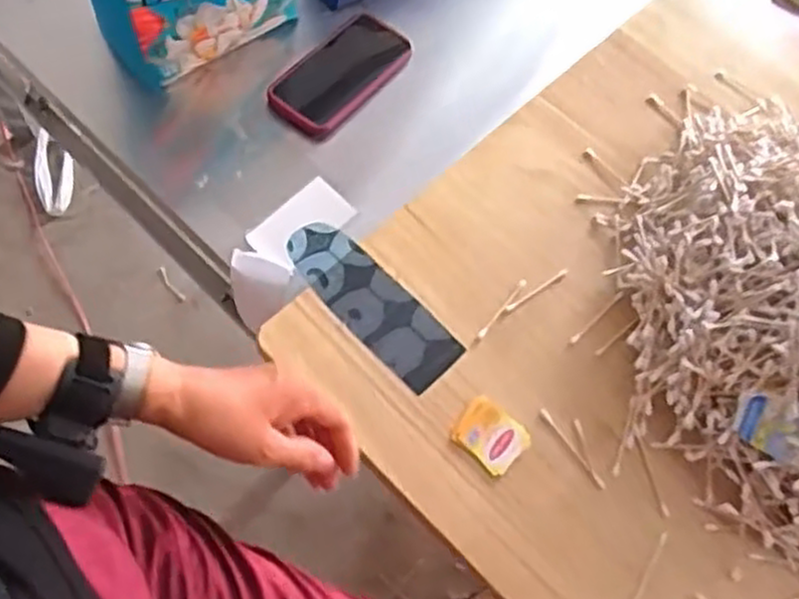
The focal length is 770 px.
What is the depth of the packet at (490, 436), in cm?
60.7
